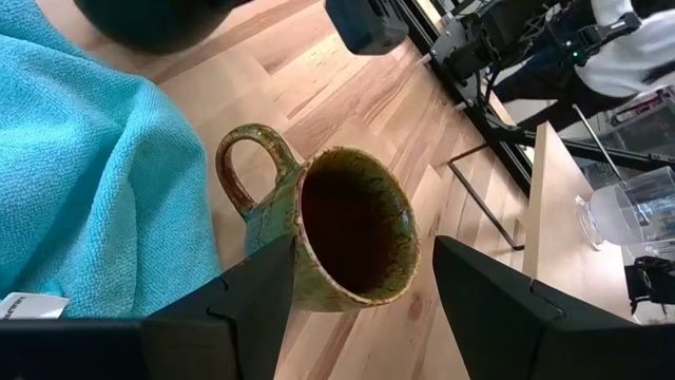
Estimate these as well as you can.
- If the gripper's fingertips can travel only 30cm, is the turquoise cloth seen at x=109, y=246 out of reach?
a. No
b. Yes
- a
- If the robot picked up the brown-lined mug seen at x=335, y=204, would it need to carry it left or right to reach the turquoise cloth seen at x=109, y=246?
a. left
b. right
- a
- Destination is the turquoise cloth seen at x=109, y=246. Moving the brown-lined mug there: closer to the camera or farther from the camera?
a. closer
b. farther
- a
